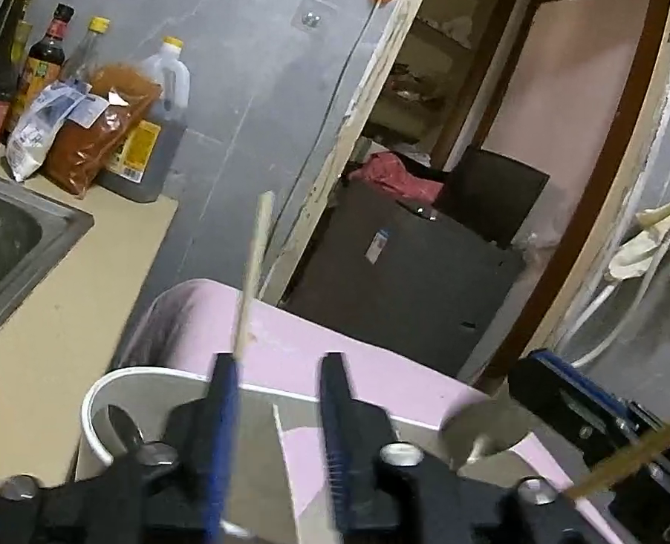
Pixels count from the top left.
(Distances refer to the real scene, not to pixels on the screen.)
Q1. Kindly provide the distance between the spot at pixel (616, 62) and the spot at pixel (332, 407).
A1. 169.5 centimetres

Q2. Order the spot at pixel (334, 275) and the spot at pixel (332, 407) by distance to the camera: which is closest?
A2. the spot at pixel (332, 407)

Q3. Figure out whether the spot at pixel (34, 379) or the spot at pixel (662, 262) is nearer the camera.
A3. the spot at pixel (34, 379)

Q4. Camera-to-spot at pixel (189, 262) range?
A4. 79.8 centimetres

